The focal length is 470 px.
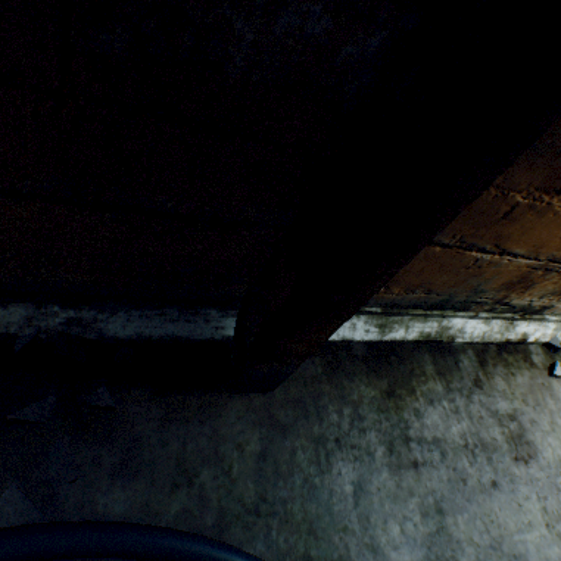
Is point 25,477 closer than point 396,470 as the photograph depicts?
Yes

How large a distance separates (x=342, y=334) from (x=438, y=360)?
0.58m

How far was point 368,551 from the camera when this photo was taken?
5.34 feet

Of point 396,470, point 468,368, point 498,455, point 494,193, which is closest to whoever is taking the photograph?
point 494,193

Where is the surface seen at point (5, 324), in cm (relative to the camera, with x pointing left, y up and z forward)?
(86, -15, 151)

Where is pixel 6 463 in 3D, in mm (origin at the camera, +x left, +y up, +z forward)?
(791, -536, 1365)

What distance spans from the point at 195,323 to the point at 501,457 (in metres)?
1.55

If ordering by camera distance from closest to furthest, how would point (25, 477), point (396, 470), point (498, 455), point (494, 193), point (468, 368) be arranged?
point (25, 477) → point (494, 193) → point (396, 470) → point (498, 455) → point (468, 368)

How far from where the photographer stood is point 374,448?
188 cm

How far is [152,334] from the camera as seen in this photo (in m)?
1.72

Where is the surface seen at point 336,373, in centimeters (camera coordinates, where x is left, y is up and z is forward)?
(-25, -41, 201)

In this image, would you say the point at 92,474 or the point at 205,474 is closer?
the point at 92,474

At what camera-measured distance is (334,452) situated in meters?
1.79

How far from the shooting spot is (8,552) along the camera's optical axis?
118 centimetres

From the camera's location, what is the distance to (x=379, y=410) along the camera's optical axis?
1990 millimetres

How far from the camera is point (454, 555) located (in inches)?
68.7

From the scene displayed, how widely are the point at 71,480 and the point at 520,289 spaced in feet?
6.66

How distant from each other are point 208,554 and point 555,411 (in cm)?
202

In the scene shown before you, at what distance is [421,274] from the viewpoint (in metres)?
1.90

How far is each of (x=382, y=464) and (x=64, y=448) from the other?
1.17 m

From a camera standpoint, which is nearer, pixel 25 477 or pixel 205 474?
pixel 25 477

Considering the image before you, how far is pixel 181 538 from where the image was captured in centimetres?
135

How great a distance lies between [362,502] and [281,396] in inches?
19.7
